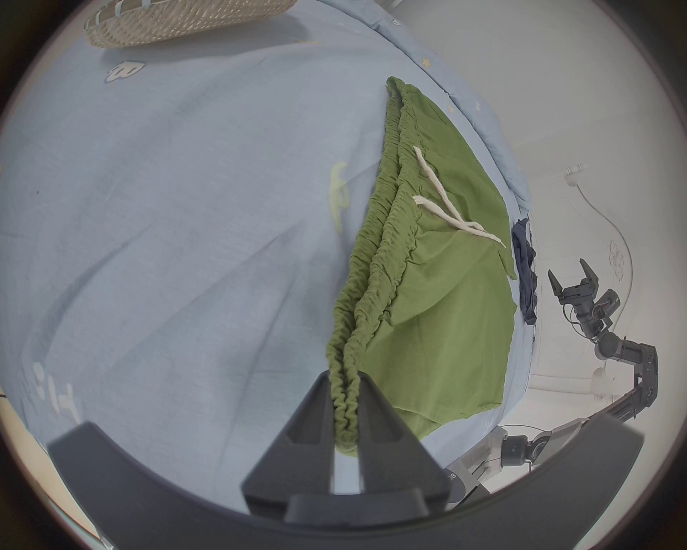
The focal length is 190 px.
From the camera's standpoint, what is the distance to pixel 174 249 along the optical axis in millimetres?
75

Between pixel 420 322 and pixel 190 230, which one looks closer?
pixel 190 230

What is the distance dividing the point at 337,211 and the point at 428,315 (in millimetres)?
106

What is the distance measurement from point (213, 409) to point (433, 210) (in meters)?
0.216

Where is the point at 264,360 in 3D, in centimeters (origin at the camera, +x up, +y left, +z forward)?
(-4.8, 4.4, 9.4)

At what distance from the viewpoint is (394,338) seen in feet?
0.396

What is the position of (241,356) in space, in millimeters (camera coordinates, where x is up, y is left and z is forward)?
(-44, 55, 88)

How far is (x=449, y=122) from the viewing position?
0.807 ft

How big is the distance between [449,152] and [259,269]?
0.283 metres

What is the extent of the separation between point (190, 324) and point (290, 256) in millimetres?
67

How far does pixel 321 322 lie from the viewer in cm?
11.4

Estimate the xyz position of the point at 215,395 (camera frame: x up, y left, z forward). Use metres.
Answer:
(-0.065, 0.069, 0.077)

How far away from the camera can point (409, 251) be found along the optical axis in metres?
0.130

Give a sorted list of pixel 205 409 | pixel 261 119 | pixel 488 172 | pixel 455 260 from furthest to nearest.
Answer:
pixel 488 172 → pixel 455 260 → pixel 261 119 → pixel 205 409

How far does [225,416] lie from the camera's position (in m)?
0.077

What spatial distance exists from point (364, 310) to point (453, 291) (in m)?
0.108

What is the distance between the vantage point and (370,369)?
11.0 centimetres

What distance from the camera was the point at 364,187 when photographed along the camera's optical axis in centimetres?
14.2

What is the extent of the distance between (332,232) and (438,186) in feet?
0.405

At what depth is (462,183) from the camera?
0.206m

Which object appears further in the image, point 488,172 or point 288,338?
point 488,172

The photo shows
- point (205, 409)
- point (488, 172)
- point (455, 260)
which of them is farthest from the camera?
point (488, 172)

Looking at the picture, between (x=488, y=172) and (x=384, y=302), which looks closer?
(x=384, y=302)
